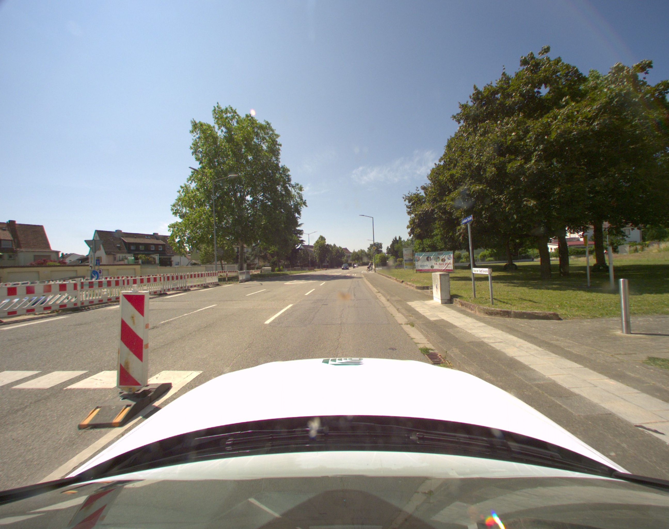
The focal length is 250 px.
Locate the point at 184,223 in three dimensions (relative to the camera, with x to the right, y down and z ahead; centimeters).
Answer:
(-1672, -421, 2699)

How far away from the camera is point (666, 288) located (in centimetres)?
799

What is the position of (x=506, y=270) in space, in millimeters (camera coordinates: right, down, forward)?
(14602, 628, 21798)

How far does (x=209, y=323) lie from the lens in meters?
6.60

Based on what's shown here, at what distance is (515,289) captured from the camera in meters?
8.63

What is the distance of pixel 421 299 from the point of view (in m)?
9.35

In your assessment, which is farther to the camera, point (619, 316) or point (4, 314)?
point (4, 314)

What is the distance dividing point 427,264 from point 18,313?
23991mm

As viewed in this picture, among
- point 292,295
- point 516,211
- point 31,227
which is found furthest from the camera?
point 31,227

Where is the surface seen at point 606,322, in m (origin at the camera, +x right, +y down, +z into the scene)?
(5.19, 1.14, 4.86)

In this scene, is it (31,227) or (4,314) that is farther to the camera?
(31,227)

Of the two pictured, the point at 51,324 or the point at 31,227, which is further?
the point at 31,227

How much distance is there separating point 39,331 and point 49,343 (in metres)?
1.71

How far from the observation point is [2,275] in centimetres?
2802

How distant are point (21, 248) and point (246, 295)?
60.2m

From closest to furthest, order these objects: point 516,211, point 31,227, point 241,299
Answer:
1. point 516,211
2. point 241,299
3. point 31,227

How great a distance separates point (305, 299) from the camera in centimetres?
1087

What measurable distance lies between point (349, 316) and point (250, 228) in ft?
100

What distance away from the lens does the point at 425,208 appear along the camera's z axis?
1413cm

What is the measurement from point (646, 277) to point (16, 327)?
23.1 m

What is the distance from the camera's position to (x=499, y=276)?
17077mm

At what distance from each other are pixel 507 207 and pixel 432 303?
15.2 ft

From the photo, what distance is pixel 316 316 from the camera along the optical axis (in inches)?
290
